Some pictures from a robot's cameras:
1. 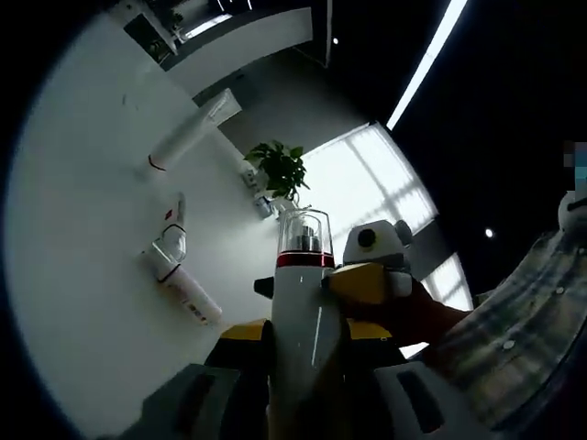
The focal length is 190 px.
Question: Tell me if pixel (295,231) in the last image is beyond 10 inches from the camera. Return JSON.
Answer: {"value": false}

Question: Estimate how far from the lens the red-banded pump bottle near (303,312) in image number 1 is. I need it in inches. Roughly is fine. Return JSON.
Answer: {"value_in": 4}

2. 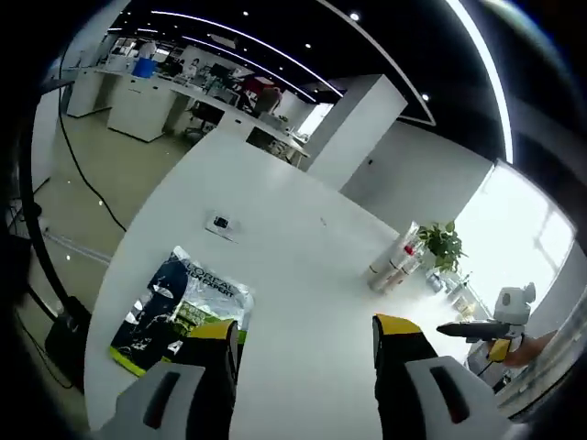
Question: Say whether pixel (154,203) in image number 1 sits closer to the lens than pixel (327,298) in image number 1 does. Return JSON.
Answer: {"value": false}

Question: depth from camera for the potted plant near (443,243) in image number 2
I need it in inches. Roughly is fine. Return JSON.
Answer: {"value_in": 37}

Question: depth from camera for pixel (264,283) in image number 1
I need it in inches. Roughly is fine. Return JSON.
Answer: {"value_in": 5}

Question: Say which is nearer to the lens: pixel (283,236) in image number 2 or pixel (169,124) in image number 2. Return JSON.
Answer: {"value": "pixel (283,236) in image number 2"}

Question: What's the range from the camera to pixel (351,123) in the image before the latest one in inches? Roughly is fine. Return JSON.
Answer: {"value_in": 95}

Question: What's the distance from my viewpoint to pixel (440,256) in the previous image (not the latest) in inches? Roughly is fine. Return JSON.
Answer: {"value_in": 91}

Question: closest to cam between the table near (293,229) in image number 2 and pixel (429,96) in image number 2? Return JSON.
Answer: {"value": "table near (293,229) in image number 2"}

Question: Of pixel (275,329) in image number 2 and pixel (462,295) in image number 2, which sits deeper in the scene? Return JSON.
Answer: {"value": "pixel (462,295) in image number 2"}

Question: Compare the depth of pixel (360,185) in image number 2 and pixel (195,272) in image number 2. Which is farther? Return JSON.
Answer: {"value": "pixel (360,185) in image number 2"}

